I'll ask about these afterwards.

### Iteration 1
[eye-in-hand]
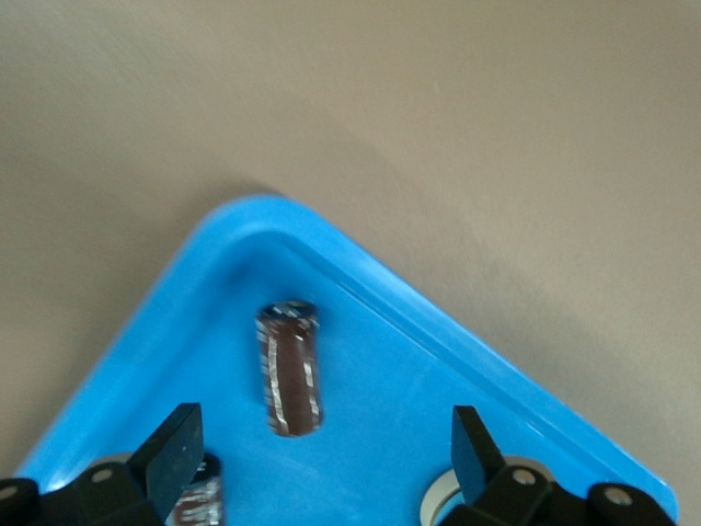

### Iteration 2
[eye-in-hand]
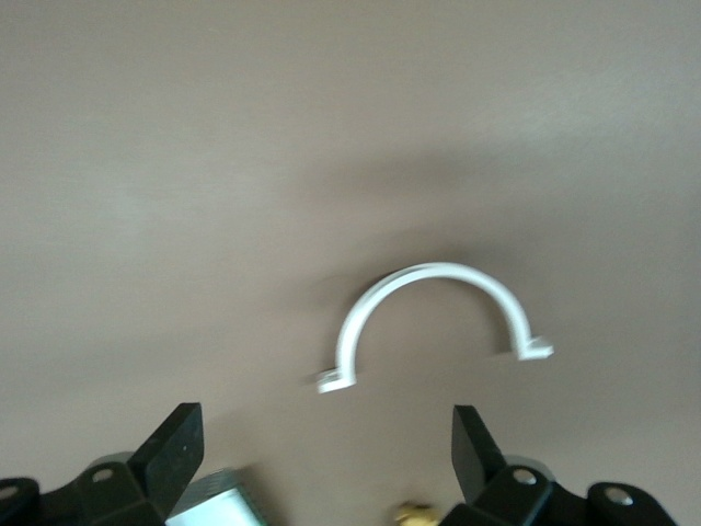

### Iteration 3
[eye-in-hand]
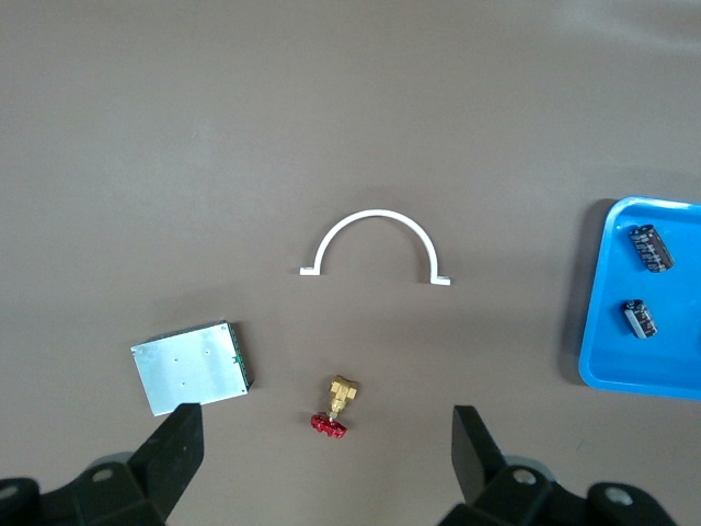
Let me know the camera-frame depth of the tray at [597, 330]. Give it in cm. around 59.7 cm
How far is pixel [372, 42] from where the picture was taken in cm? around 54.3 cm
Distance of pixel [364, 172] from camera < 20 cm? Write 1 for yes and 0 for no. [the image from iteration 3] 0
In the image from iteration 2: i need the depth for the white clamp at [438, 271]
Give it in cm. around 34.4 cm
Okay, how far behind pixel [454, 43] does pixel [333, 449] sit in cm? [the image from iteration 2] around 6.0 cm
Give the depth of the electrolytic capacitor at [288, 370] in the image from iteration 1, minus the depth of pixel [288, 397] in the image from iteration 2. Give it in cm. -19.7 cm
